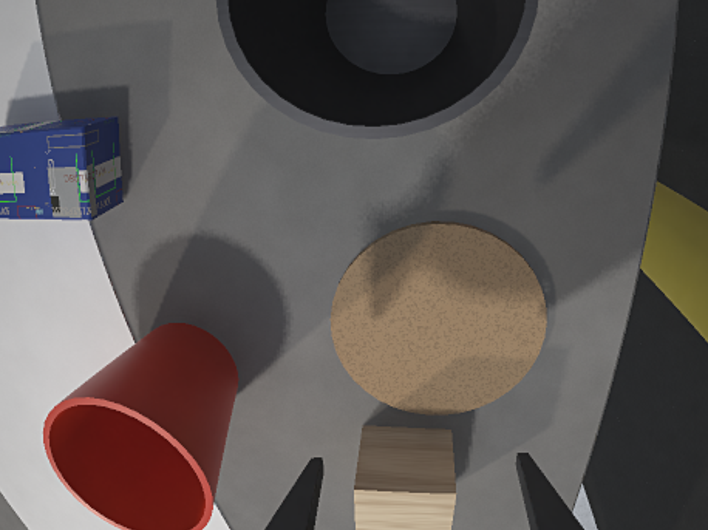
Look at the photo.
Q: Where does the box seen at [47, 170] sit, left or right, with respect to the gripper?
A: Left.
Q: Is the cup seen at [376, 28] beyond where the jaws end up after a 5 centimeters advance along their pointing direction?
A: Yes.
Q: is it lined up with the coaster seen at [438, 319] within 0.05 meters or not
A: Yes.
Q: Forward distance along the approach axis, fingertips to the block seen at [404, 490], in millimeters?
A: 27 millimeters.
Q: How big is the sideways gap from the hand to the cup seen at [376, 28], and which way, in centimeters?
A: Left 1.4 centimeters.
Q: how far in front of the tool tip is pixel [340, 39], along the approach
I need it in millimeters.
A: 62 millimeters.
